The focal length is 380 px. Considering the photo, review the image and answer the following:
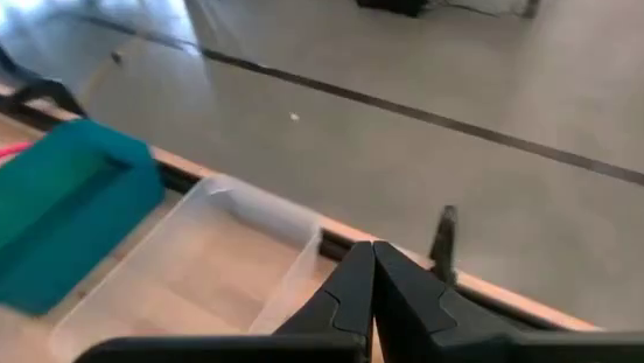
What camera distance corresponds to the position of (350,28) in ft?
8.205

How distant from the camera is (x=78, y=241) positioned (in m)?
0.346

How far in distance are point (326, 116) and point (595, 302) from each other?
4.477 ft

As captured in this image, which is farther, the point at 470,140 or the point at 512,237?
the point at 470,140

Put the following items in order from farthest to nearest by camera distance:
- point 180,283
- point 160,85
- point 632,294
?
point 160,85 → point 632,294 → point 180,283

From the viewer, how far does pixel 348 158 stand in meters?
1.712

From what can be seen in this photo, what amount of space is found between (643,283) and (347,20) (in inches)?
85.90

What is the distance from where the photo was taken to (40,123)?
20.75 inches

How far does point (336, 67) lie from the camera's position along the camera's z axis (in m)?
2.200

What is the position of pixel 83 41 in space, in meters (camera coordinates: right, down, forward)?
(-1.539, -0.904, 2.525)

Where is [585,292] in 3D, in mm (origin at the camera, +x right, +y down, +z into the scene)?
(918, 386, 1254)

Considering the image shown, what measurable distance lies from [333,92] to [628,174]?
1.428 metres

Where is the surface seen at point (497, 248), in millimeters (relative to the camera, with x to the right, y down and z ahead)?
(663, 251, 1384)

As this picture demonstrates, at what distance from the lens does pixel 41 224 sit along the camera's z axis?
41.7cm

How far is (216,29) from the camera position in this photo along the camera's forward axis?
8.370 feet

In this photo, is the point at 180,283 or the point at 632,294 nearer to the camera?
the point at 180,283

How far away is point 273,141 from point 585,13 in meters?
2.345

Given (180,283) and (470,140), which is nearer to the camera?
(180,283)

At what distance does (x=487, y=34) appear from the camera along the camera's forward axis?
237.3 cm

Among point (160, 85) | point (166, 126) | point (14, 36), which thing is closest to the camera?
point (166, 126)

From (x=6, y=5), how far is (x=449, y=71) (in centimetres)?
315.6

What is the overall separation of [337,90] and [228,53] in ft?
2.551

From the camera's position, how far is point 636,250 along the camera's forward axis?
1340 mm
